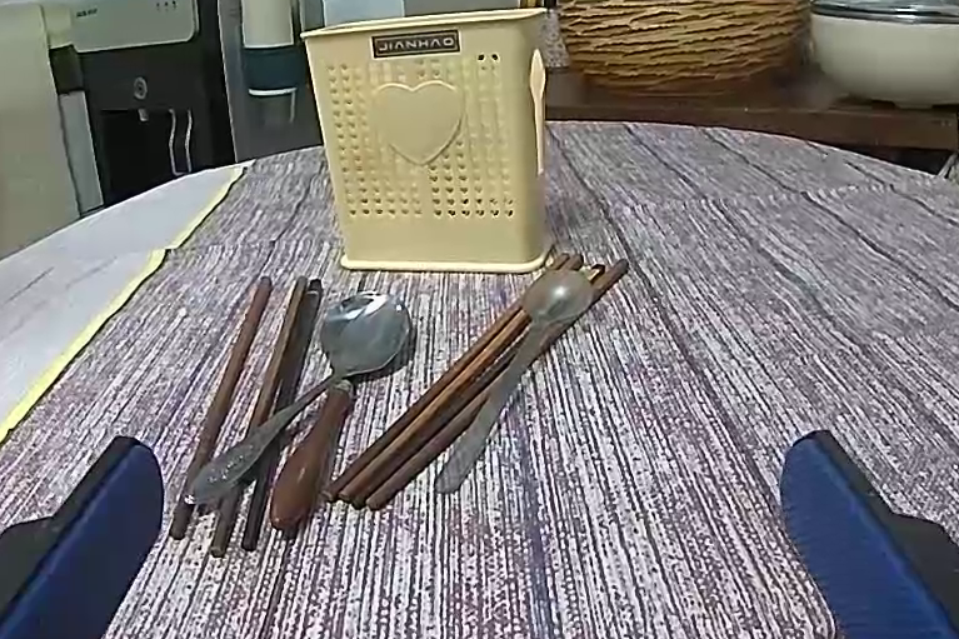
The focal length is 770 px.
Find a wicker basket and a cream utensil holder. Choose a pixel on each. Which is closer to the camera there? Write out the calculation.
Wicker basket: at (624, 36), depth ≈ 99.0 cm
Cream utensil holder: at (429, 110), depth ≈ 44.8 cm
Compare the depths: 44.8 < 99.0
Answer: cream utensil holder
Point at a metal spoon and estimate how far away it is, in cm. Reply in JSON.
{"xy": [554, 301], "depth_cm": 38.4}
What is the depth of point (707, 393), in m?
0.314
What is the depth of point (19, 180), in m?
1.087
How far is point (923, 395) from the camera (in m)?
0.282
